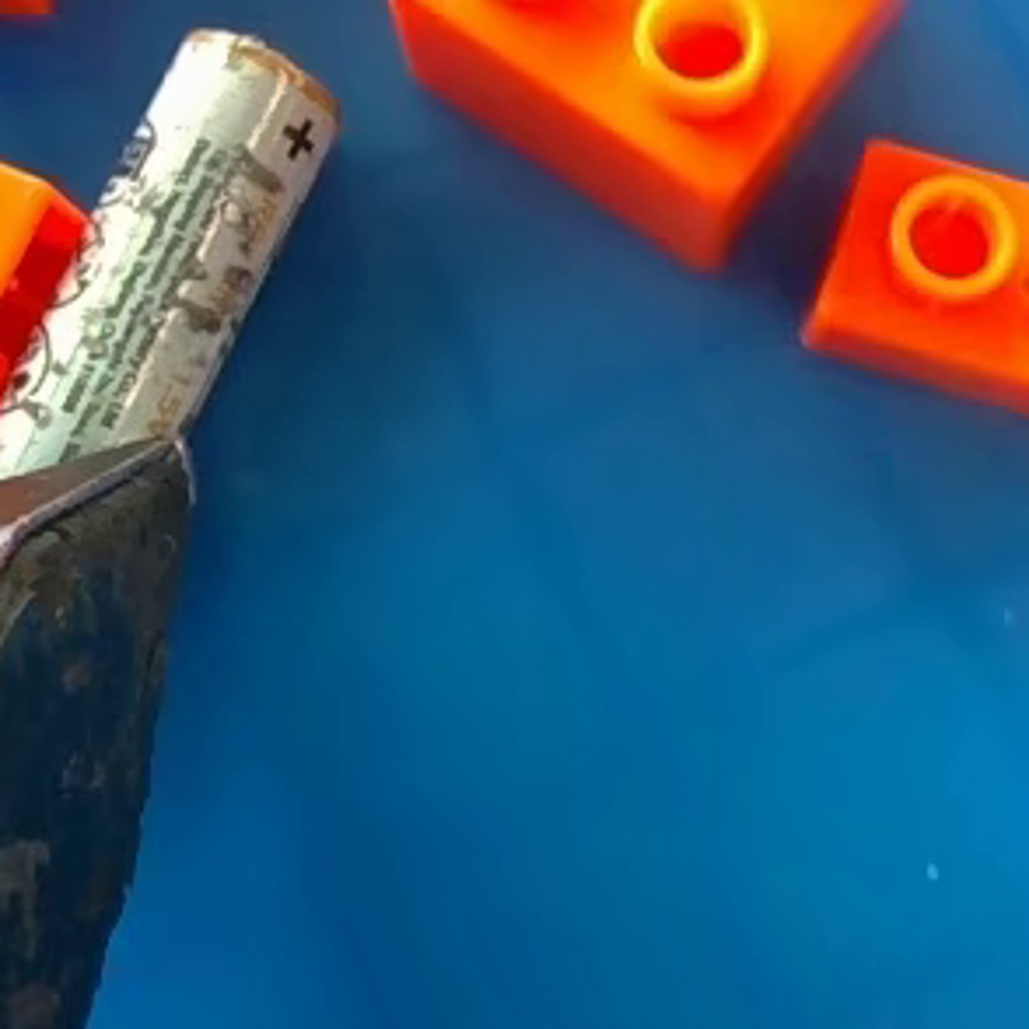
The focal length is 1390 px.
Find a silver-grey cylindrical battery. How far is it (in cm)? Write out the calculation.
Location: (176, 250)
Edge pixels: (83, 246), (239, 324)
Apparent size = √((239 − 83)² + (324 − 246)²) = 174 px
True size ≈ 1.3 cm
Depth = focal length × true size / apparent size = 1390 × 1.3 / 174 = 10.4 cm
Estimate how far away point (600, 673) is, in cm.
11.1
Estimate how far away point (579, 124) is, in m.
0.10
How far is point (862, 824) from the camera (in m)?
0.11
